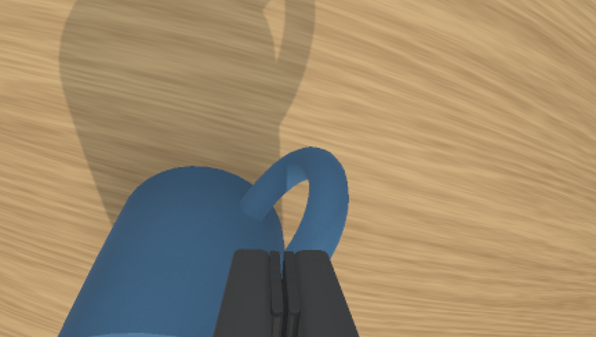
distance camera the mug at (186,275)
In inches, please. 3.7 in
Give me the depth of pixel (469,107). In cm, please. 15.8 cm
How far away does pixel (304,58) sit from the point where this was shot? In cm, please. 14.3 cm
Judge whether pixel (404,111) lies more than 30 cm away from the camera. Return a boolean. false
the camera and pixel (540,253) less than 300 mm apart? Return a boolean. true
